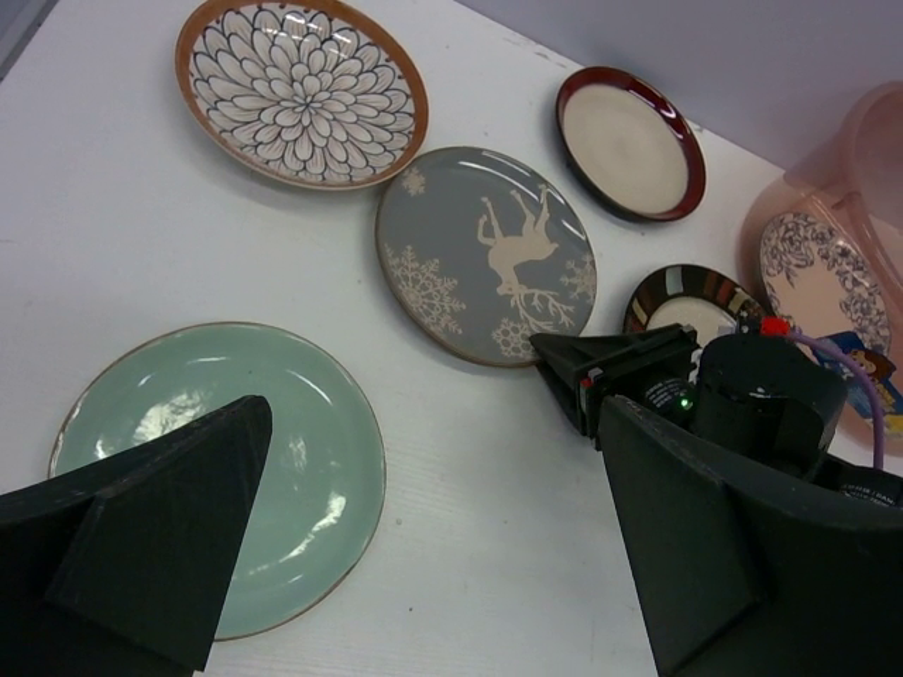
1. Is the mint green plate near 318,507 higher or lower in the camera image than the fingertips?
lower
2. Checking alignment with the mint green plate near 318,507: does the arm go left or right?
left
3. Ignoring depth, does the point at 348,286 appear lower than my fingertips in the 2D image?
no
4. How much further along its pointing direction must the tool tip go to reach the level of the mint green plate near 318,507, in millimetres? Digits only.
68
